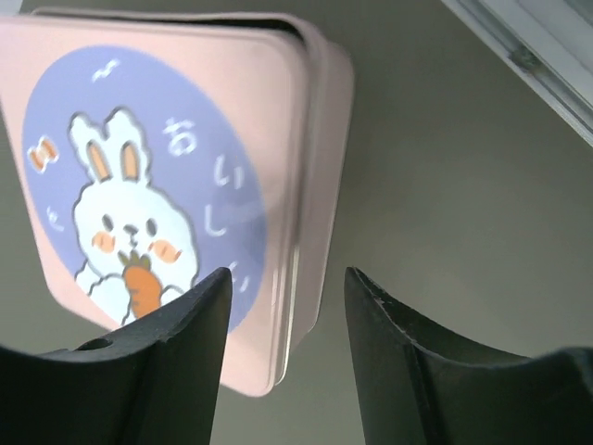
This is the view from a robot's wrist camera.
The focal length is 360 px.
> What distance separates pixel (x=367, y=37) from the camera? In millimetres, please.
Somewhere near 183 millimetres.
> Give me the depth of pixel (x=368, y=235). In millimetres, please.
Depth: 206 millimetres.
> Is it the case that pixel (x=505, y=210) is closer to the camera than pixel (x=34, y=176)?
Yes.
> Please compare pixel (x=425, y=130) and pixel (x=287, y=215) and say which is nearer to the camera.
Pixel (x=287, y=215) sits closer.
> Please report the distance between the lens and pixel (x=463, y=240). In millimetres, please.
Roughly 186 millimetres.
